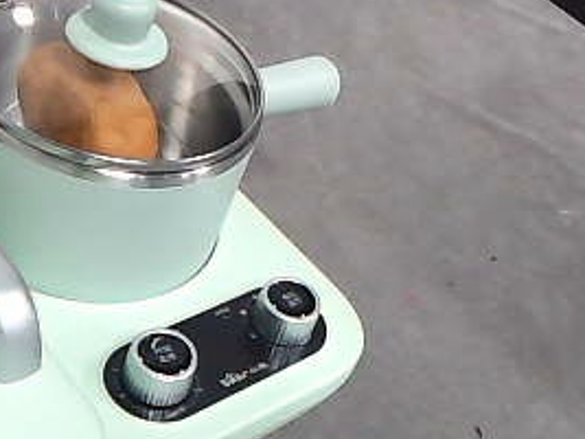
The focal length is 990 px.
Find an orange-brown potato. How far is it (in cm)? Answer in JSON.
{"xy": [88, 106], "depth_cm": 47.8}
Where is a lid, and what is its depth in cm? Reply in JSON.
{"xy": [200, 84], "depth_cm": 51.9}
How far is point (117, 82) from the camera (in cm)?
47.6
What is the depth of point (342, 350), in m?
0.528
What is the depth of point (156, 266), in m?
0.495
